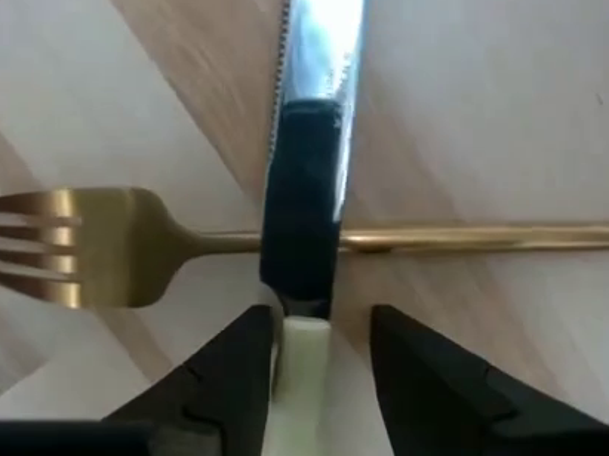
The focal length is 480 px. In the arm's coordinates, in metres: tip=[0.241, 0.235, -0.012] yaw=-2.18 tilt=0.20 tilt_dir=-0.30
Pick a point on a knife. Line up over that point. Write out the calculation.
Knife: at (325, 64)
Where the gripper would land: (324, 324)
Error right in the picture ~ -0.001 m
Error up in the picture ~ 0.054 m
Picture right, in the arm's axes = (cos(yaw), sin(yaw)) = (cos(-2.18), sin(-2.18)) = (-0.572, -0.820)
Picture up, in the arm's axes = (-sin(yaw), cos(yaw)) = (0.820, -0.572)
Move = error right * picture right + error up * picture up = -0.001 * (-0.572, -0.820) + 0.054 * (0.820, -0.572) = (0.045, -0.030) m
Target = tip + move = (0.241, 0.235) + (0.045, -0.030) = (0.286, 0.205) m
Length of the move = sqrt(0.045**2 + (-0.030)**2) = 0.054 m
Lined up already (within 0.02 m)? 0.054 >= 0.02, so no
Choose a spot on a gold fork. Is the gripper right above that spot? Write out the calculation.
Gold fork: at (71, 249)
Where the gripper would land: (324, 324)
Error right in the picture ~ -0.050 m
Error up in the picture ~ 0.020 m
Picture right, in the arm's axes = (cos(yaw), sin(yaw)) = (cos(-2.18), sin(-2.18)) = (-0.572, -0.820)
Picture up, in the arm's axes = (-sin(yaw), cos(yaw)) = (0.820, -0.572)
Move = error right * picture right + error up * picture up = -0.050 * (-0.572, -0.820) + 0.020 * (0.820, -0.572) = (0.045, 0.030) m
Target = tip + move = (0.241, 0.235) + (0.045, 0.030) = (0.286, 0.265) m
Length of the move = sqrt(0.045**2 + 0.030**2) = 0.054 m
Lined up (within 0.02 m)? 0.054 >= 0.02, so no
